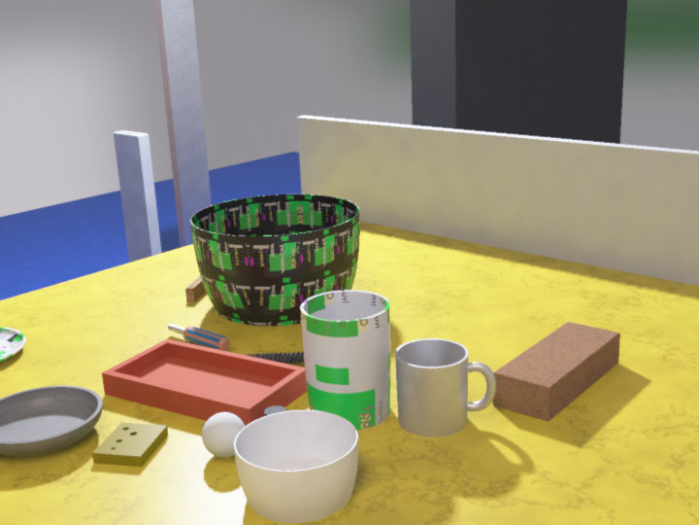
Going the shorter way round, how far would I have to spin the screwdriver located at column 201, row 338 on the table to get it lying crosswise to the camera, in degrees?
41

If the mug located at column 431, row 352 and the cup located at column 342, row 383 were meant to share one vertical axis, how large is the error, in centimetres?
9

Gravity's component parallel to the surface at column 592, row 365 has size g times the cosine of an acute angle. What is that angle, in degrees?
0

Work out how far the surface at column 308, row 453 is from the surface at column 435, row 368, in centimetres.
15

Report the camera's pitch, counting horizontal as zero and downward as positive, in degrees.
17

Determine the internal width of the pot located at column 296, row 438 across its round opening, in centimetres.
11

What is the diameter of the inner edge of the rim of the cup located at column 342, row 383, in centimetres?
9

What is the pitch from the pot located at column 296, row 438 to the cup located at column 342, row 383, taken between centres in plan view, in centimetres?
16

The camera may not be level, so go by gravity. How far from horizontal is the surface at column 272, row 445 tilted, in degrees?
82

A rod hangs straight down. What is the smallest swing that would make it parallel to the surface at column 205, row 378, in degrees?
90

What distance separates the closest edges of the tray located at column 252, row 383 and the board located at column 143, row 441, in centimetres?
4

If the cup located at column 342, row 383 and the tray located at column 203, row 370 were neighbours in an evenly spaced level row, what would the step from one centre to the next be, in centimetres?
17

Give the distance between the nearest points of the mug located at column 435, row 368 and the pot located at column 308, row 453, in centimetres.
9

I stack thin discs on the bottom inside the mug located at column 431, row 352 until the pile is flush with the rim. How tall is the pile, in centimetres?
7

